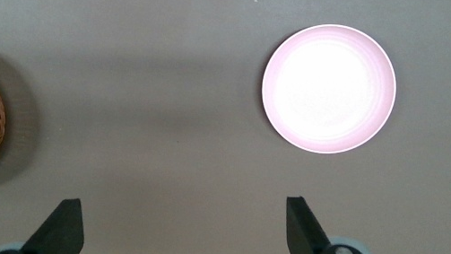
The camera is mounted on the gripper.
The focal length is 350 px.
<question>Splitting the image down the middle and listing items per half, on which half's list, right or left, does the pink plate at x=329, y=83 not appear?</question>
<answer>Left.</answer>
<question>Suppose the pink plate at x=329, y=83 gets flicked horizontally so it leaves the picture as soon as possible. Does it go right or left?</question>
<answer>Right.</answer>
